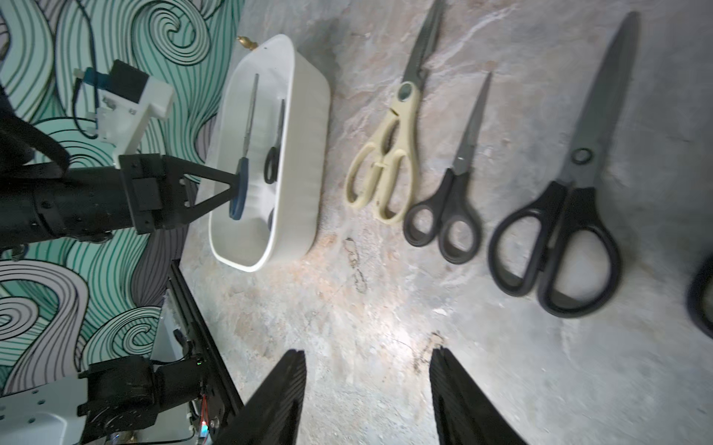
**If I widen the canvas only on the side opposite where the small black scissors located at (449, 209) lies relative to the gripper, do I extend the left or right edge?**
left

**In the camera image, if the gripper moves a little to the right, is it moving toward or away from the small black scissors located at (449, 209)?**
toward

